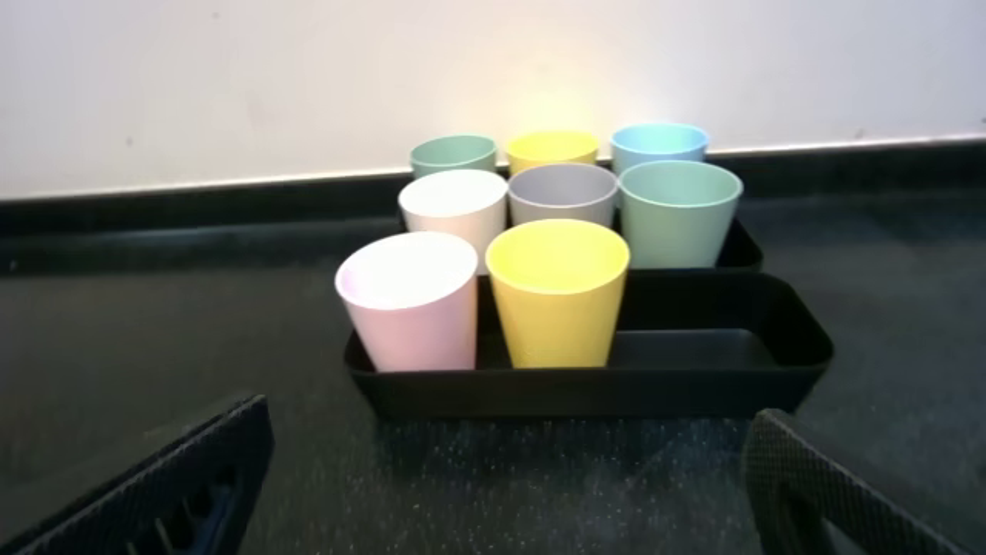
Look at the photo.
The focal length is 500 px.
1. Would the black tray near (x=720, y=353) be cut away before the middle if you cropped the photo bit by bit from its right side?
Yes
2. If this photo were printed on thin paper and viewed from the back against a light, which side would the black tray near (x=720, y=353) be on, left or right?
Left
3. In the camera's view, which way would the pink cup near (x=405, y=278) need to slide to line up with the yellow cup near (x=556, y=259): right or left?
Right
4. If you traced a finger across the picture starting from its right side, would it hit the pink cup near (x=405, y=278) after the yellow cup near (x=556, y=259)?
Yes
